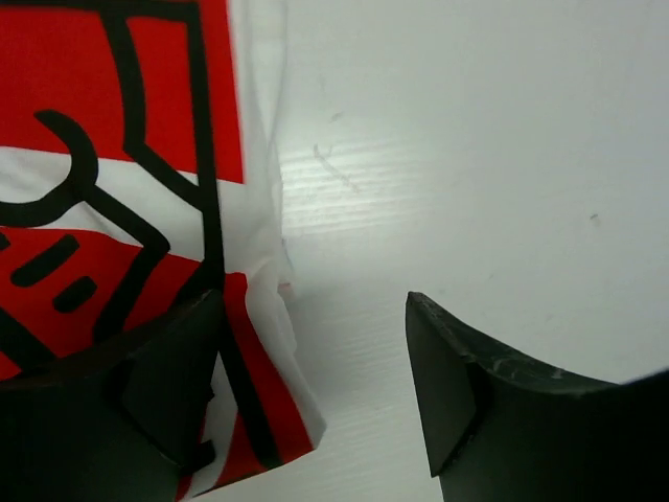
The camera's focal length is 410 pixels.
What is the distance between the camera and point (67, 457) (centimeters)? Roughly is fine.
7
When you look at this photo, can you tell me which of the two, point (514, 309) or point (468, 327), is positioned farther away from the camera that took it?
point (514, 309)
point (366, 178) further from lens than point (637, 281)
Return a boolean.
False
what is distance of point (307, 46) to the camera
Report lengths in centimeters. Roughly is fine.
24
what is distance of point (523, 198) to the camera
Report lengths in centimeters. Roughly is fine.
27
How far is point (468, 327) located from point (637, 281) (centimeters)? Roughly is fine.
26
